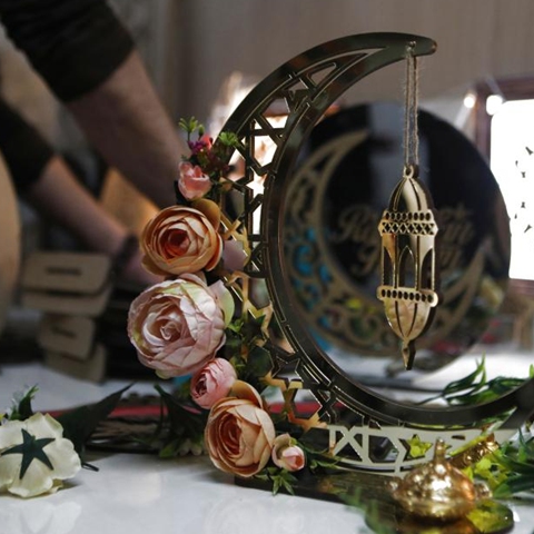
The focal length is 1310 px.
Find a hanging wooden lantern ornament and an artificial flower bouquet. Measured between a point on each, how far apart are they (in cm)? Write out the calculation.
Hanging wooden lantern ornament: pixel (409, 238), depth ≈ 89.8 cm
Artificial flower bouquet: pixel (211, 326), depth ≈ 91.8 cm
Difference in the image plane ≈ 15.1 cm
Depth difference = 91.8 − 89.8 = 2.0 cm
Total distance = √(difference in the image plane² + depth difference²) = √(15.1² + 2.0²) = 15.2 cm
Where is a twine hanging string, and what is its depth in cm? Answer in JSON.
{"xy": [411, 115], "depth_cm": 92.0}
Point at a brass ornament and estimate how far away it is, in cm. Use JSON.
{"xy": [270, 267], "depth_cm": 95.2}
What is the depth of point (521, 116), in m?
1.293
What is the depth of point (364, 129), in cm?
130.2
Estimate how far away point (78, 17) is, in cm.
132.4
